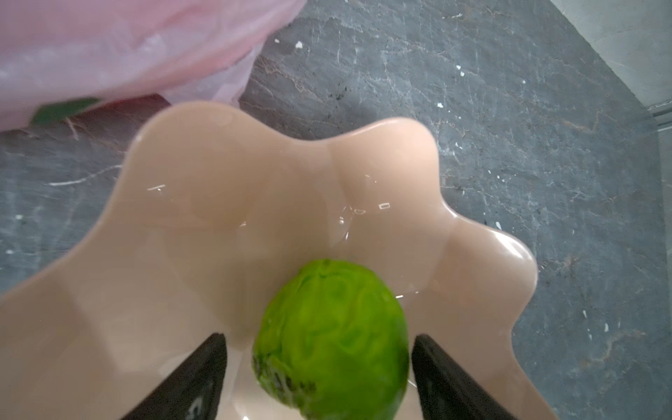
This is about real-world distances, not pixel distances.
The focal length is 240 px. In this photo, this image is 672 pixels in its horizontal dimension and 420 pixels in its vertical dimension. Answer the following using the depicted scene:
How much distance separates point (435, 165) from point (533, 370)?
24.1 centimetres

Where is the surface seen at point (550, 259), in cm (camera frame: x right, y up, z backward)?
(24.9, -5.1, -25.5)

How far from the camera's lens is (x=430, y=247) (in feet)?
0.476

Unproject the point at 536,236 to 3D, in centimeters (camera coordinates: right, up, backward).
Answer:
(23.1, -2.7, -25.1)

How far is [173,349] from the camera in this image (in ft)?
0.350

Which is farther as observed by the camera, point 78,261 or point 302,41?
point 302,41

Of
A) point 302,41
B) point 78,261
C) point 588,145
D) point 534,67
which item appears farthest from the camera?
point 588,145

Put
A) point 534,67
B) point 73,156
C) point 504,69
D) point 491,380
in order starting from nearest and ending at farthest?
1. point 73,156
2. point 491,380
3. point 504,69
4. point 534,67

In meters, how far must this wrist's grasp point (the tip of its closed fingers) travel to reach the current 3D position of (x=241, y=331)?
0.058

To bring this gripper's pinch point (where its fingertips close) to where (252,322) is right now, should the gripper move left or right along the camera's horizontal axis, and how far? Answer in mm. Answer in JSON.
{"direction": "left", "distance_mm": 38}

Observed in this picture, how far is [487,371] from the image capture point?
144mm

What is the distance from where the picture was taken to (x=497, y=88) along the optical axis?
0.259m

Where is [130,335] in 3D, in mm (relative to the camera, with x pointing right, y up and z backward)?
(-75, -47, -93)

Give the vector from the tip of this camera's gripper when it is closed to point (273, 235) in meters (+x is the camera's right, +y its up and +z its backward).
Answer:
(-0.024, 0.038, -0.032)

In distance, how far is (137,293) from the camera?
91 mm

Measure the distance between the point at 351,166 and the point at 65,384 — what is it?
0.425ft

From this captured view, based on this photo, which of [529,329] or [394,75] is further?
[529,329]

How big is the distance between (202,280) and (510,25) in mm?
410

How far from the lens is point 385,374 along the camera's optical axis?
82 millimetres

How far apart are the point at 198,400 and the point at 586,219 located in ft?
1.421

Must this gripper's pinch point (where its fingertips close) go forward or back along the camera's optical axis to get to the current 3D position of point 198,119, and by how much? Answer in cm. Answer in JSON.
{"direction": "back", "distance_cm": 1.8}

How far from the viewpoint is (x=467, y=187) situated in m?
0.221

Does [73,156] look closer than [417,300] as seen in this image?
Yes

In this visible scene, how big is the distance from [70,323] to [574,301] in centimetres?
41.3

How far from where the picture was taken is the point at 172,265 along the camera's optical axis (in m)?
0.098

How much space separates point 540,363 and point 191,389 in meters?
0.313

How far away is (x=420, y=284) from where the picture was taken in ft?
0.510
